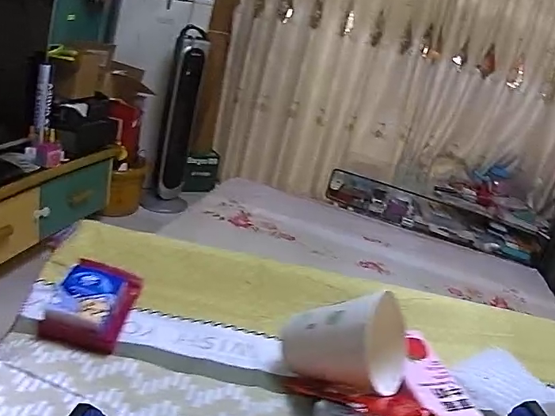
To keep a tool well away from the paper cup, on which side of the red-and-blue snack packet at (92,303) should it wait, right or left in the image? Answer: left
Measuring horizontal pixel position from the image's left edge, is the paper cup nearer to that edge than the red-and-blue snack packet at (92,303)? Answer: no
